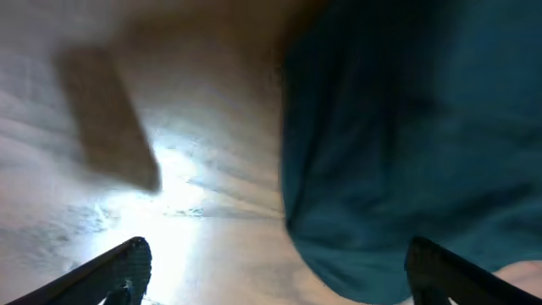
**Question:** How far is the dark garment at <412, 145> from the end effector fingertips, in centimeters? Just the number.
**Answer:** 9.0

